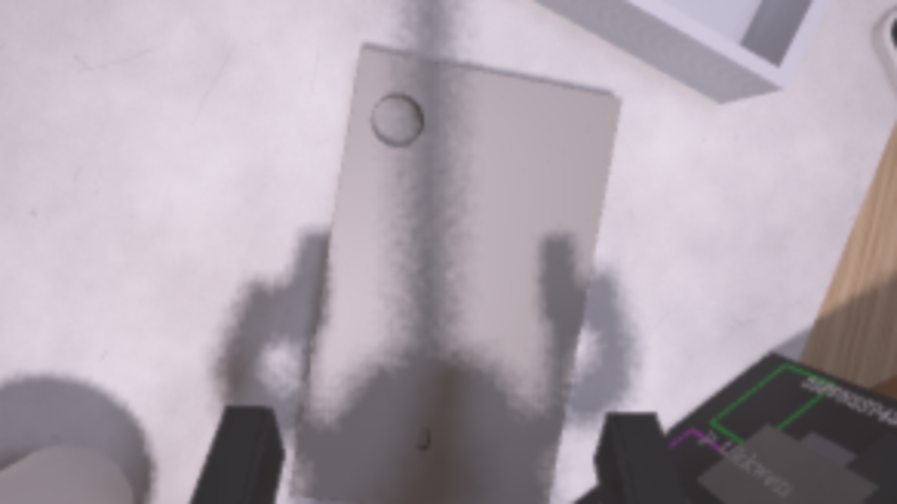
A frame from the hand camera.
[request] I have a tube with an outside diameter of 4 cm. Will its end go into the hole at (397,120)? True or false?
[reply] False.
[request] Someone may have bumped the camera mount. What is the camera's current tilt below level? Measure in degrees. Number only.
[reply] 80
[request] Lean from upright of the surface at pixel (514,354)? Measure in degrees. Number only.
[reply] 90
